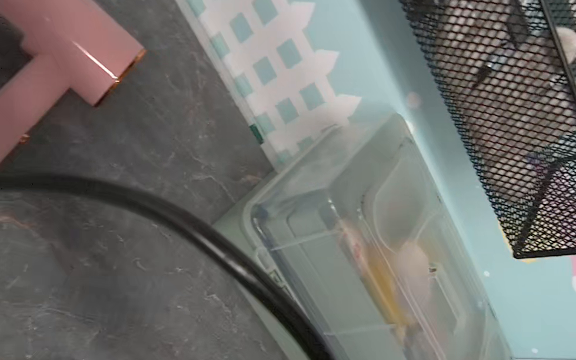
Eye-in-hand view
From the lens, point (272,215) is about 40.5 cm away.
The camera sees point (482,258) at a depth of 51.2 cm.
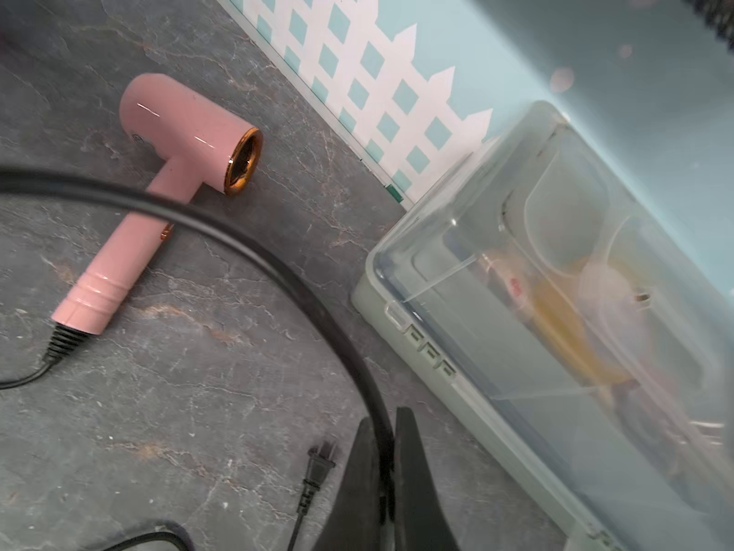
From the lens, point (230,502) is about 28.0 cm away.
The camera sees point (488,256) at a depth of 19.5 cm.
